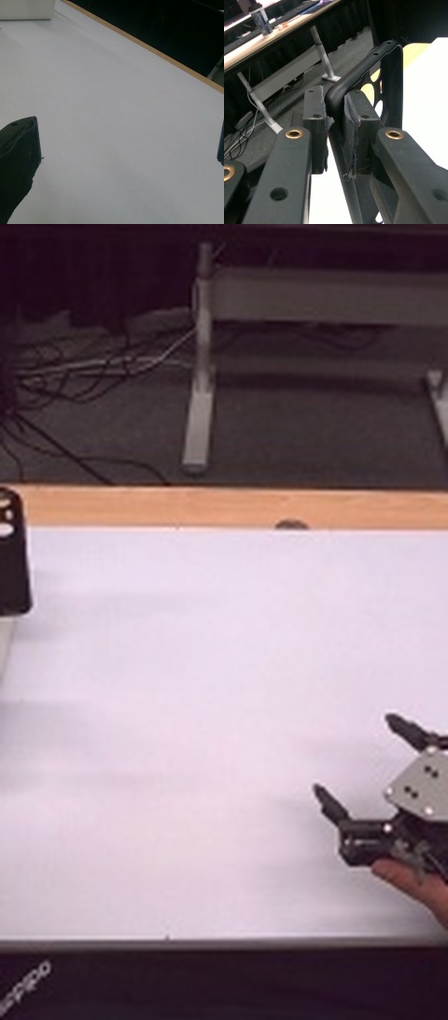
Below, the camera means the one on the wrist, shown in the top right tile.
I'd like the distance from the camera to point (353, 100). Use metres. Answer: Approx. 0.10 metres.
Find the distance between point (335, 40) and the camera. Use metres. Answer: Approx. 2.54 metres.
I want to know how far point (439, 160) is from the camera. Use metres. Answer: Approx. 0.35 metres.
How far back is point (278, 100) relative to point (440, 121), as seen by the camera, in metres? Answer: Approx. 1.77 metres.
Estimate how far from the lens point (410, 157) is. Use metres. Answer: Approx. 0.07 metres.
